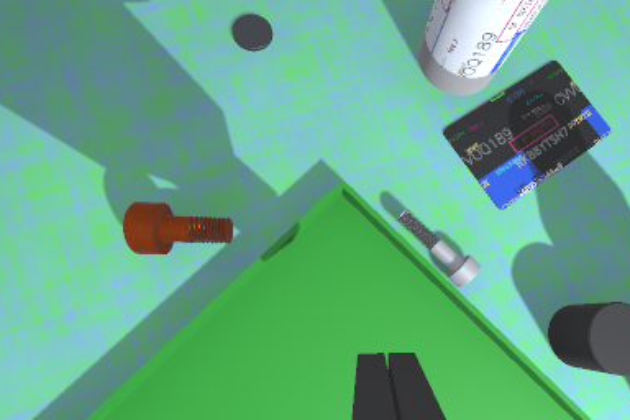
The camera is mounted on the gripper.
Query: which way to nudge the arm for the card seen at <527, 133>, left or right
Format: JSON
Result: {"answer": "right"}
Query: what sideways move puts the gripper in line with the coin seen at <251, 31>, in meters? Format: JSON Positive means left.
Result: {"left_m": 0.063}
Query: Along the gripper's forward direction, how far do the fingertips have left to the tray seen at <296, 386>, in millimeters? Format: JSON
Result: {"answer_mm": 42}
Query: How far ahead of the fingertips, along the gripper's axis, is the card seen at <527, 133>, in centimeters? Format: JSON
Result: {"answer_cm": 10.5}
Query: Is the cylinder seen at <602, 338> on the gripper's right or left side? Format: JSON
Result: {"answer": "right"}
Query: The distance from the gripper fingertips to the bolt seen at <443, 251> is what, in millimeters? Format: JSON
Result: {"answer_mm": 76}
